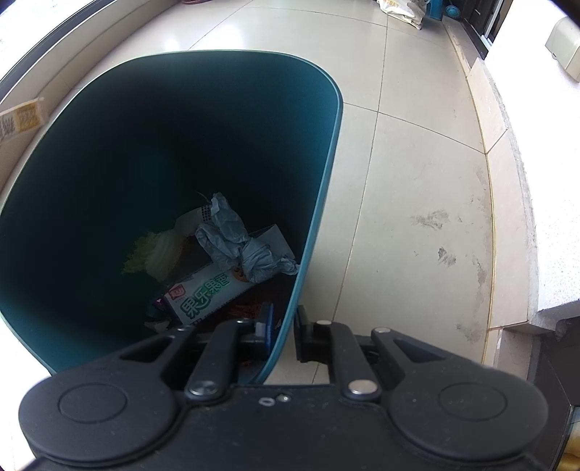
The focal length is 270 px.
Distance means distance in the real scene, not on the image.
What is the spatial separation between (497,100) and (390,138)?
0.321 metres

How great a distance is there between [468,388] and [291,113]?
177 millimetres

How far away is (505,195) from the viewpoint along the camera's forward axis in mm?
372

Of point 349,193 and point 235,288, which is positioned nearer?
point 235,288

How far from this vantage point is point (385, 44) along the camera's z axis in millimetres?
623

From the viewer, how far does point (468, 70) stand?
1.830 ft

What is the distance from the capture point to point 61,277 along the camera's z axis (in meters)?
0.169

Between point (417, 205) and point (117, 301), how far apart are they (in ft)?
1.489

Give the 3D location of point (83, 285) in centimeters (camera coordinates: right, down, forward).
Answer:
(-18.9, 3.5, 19.7)

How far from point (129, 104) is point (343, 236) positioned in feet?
1.072

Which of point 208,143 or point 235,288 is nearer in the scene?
point 208,143

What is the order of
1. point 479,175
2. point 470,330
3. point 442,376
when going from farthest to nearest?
point 479,175 → point 470,330 → point 442,376

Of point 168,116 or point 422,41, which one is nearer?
point 168,116

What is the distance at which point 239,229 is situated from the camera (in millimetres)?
289

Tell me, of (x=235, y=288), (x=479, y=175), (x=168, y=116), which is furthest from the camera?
(x=479, y=175)

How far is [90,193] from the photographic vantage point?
0.193 m

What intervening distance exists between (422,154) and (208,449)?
1.797 feet

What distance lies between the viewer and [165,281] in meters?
0.302

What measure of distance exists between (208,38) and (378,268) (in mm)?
841

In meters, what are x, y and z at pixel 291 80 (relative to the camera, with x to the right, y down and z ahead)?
(0.003, -0.102, 0.142)

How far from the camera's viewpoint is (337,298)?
0.366 metres

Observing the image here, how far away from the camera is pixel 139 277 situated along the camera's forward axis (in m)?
0.272

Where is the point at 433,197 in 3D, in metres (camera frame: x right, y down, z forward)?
(0.256, -0.090, 0.422)
